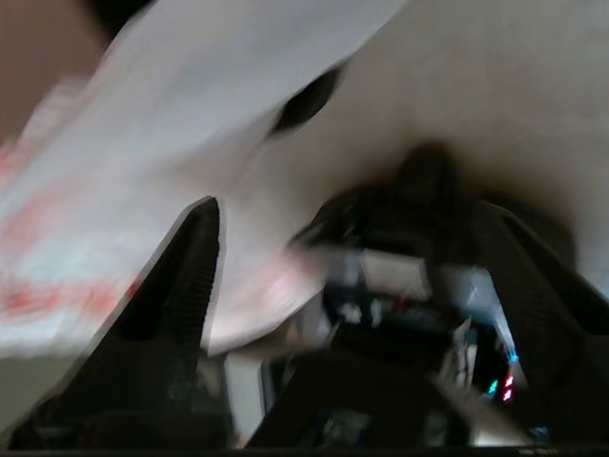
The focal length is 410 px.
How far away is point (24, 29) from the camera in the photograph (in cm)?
58.8

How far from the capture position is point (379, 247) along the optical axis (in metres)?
0.557

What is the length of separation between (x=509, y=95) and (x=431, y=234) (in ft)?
0.701

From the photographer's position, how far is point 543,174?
0.602 meters

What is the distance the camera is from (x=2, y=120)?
0.572 meters

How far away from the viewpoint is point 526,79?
51.3 cm

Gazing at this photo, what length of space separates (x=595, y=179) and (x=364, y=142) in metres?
0.353

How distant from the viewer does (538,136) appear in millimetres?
557

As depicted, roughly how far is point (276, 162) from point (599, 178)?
55.7cm

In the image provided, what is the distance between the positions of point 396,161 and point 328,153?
0.130 metres

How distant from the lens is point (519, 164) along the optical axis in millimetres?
608

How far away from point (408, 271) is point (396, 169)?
23.6 centimetres

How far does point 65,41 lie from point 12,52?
0.263ft

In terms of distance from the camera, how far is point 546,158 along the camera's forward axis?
575mm

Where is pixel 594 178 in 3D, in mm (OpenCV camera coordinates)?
(418, -73, 570)

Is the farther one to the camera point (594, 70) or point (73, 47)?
point (73, 47)

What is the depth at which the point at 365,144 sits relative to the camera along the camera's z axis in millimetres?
702

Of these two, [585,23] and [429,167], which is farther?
[429,167]

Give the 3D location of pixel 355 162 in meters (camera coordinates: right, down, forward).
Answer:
(0.094, -0.121, 0.744)

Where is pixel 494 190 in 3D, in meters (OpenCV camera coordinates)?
(0.311, -0.062, 0.657)
